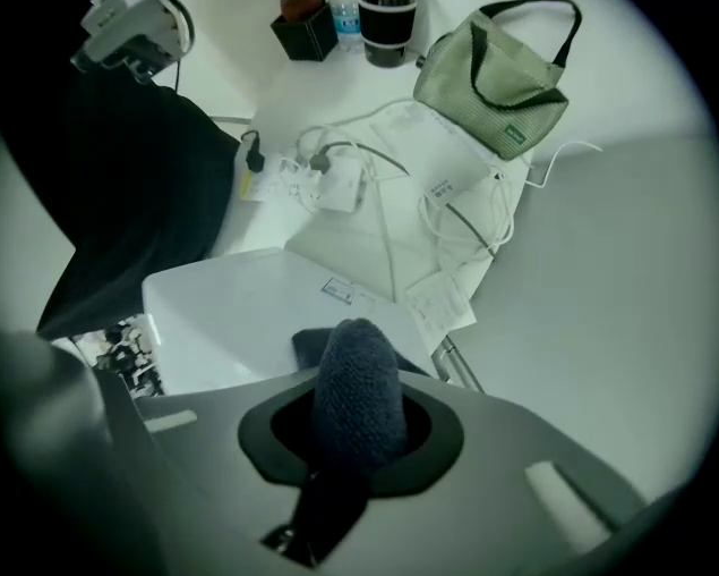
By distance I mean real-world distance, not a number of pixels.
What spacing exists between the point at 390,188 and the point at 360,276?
0.579ft

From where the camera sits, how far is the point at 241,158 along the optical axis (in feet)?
0.912

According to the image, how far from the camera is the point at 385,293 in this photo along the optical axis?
347 millimetres

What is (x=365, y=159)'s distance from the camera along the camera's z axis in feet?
0.882

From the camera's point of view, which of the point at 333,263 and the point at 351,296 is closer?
the point at 351,296

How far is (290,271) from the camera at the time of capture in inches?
9.55

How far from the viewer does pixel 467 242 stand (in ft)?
0.952

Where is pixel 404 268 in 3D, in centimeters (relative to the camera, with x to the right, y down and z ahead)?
(8.9, -3.9, 32.7)

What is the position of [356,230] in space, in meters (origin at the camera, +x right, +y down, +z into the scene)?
(-0.006, -0.109, 0.316)

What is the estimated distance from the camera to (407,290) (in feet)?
1.115

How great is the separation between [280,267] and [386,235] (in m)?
0.196

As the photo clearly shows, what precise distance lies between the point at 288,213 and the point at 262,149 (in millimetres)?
163

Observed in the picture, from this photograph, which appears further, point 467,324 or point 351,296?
point 467,324

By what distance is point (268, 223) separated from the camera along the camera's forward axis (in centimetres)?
32.5

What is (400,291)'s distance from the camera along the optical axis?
342 mm

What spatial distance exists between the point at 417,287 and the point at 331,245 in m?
0.191

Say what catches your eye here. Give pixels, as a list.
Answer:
- white microwave (223, 320)
- dark cloth (361, 405)
